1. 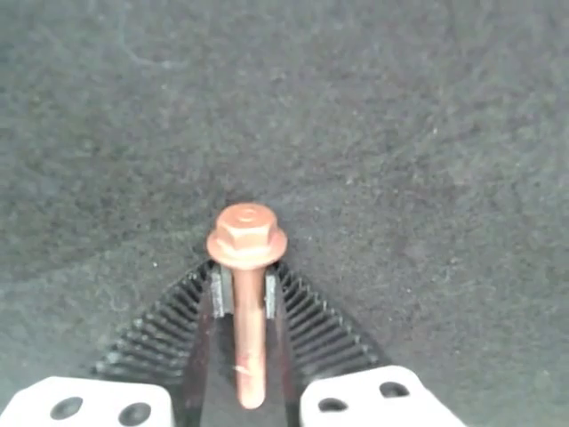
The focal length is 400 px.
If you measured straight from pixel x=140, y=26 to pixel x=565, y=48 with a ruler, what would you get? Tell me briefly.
Looks like 123 mm.

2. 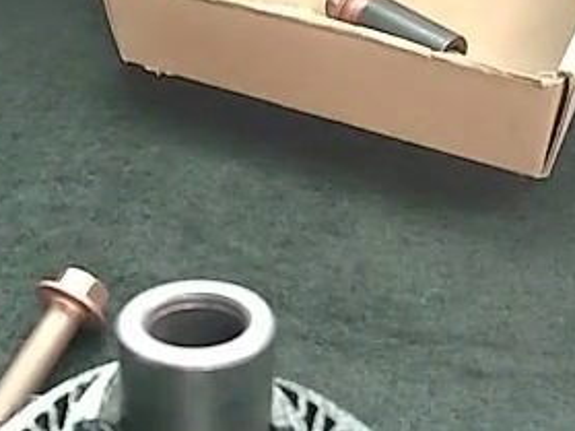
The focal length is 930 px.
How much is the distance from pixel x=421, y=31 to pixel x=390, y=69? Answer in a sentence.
It comes to 39 mm.

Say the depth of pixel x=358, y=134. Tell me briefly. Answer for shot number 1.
Estimated at 129 mm.

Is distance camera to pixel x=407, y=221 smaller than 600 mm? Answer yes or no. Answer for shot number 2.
Yes

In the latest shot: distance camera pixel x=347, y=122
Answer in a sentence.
I'd estimate 297 mm.

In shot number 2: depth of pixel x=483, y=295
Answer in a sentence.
I'd estimate 260 mm.

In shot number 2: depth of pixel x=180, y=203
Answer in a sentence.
I'd say 292 mm.

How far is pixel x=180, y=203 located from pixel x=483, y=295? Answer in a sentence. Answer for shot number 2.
My estimate is 96 mm.

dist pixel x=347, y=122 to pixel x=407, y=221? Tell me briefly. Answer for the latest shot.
Just about 39 mm.

